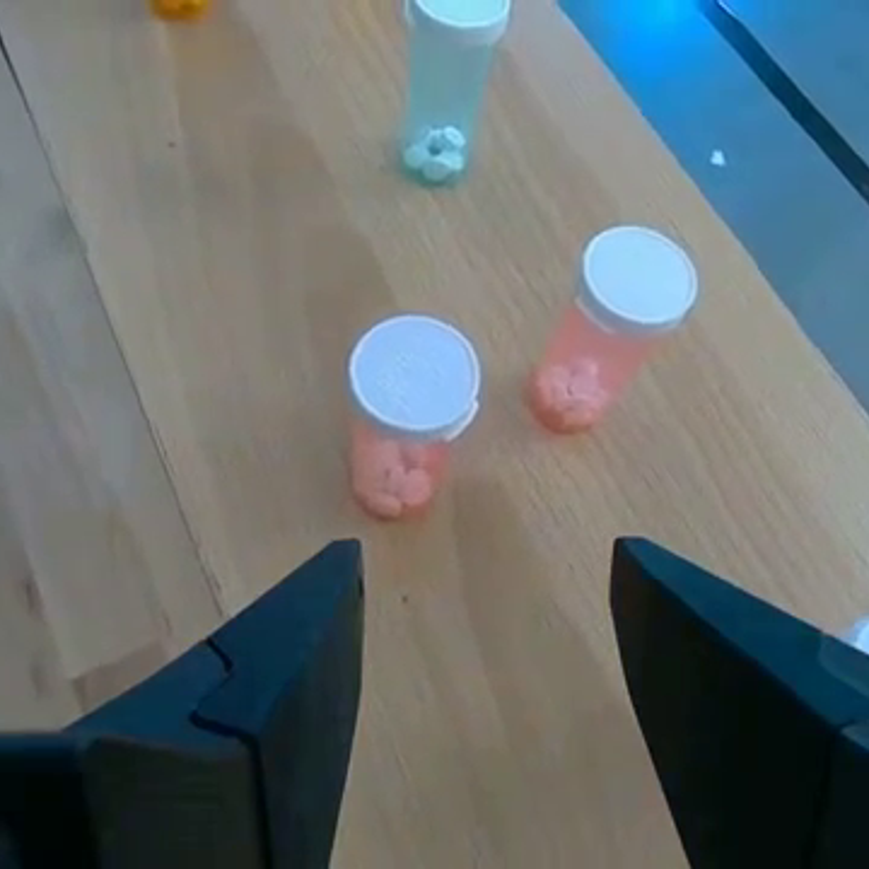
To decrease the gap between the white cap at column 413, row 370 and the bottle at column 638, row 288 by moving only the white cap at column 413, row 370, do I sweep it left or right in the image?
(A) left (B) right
B
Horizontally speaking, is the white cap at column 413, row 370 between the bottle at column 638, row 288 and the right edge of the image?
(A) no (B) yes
A
